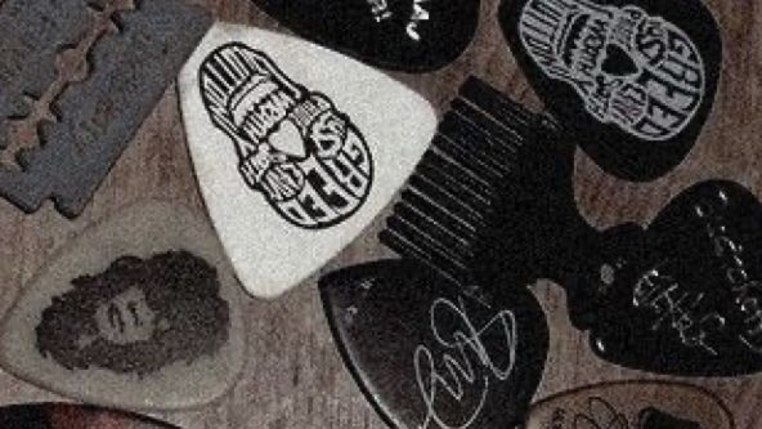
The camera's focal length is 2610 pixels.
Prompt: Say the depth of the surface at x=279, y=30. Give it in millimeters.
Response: About 310 millimeters

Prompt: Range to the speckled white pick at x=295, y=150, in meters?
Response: About 0.307 meters

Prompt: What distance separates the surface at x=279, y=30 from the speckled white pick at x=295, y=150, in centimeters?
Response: About 1.5 centimeters

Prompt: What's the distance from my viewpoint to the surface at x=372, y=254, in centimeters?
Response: About 31.3 centimeters

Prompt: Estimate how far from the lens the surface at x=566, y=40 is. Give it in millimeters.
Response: About 319 millimeters

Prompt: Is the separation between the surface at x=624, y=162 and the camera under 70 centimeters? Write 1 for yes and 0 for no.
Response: 1

